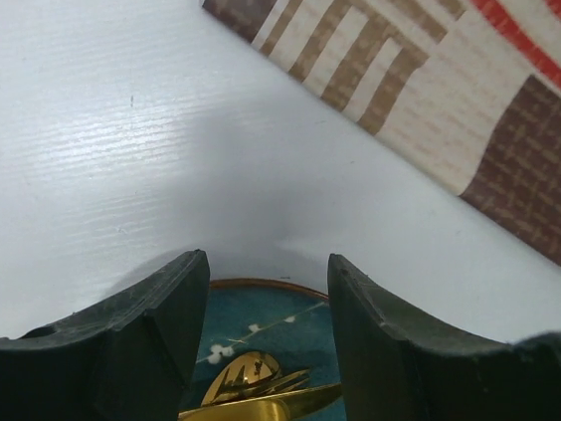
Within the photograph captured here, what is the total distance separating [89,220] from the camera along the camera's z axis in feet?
0.636

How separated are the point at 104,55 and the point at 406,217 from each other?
0.575 feet

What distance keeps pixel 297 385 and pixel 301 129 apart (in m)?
0.133

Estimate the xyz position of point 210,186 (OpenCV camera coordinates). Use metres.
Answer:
(-0.037, -0.012, 0.201)

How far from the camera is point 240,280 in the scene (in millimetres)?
197

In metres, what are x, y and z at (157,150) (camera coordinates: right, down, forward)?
(-0.061, -0.030, 0.193)

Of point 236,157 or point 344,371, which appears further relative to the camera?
point 236,157

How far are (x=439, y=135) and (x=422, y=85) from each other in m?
0.029

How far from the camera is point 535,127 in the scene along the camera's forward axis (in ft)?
0.727

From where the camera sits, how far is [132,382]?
0.080 meters

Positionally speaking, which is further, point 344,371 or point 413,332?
point 344,371

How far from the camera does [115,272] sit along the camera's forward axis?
0.201 meters

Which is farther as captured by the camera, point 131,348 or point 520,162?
point 520,162

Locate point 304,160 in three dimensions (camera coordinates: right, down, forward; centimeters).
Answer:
(1.2, -2.6, 20.6)

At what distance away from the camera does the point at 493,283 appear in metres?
0.238

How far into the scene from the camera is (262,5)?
188 mm

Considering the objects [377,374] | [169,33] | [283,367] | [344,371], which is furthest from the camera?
[283,367]

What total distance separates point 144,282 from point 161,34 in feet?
0.425

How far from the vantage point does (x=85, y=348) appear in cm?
6.1

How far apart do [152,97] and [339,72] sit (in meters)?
0.094

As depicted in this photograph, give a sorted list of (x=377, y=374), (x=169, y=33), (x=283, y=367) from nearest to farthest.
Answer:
(x=377, y=374), (x=169, y=33), (x=283, y=367)

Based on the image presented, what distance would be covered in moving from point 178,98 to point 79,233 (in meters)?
0.084

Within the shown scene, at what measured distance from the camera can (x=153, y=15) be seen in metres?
0.183
